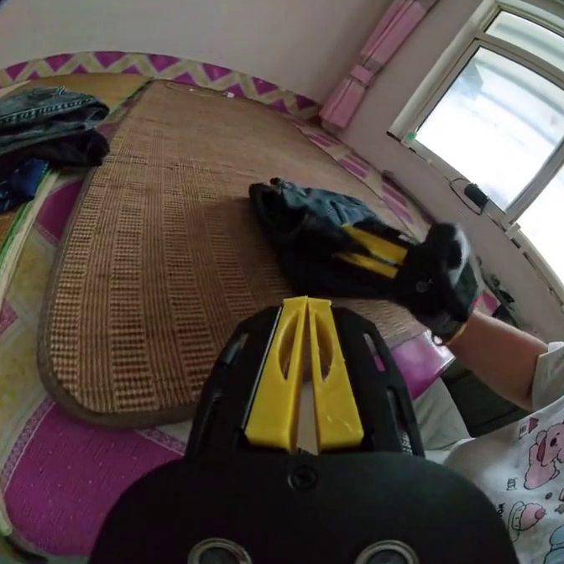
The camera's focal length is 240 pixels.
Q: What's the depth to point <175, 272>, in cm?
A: Approx. 24.9 cm.
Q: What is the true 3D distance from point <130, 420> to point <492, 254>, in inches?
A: Approx. 56.0 in.
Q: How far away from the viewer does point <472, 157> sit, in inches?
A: Approx. 39.9 in.
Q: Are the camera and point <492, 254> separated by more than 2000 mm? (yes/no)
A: No.
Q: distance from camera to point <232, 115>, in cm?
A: Approx. 86.7 cm.
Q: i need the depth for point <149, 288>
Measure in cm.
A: Approx. 22.2 cm.
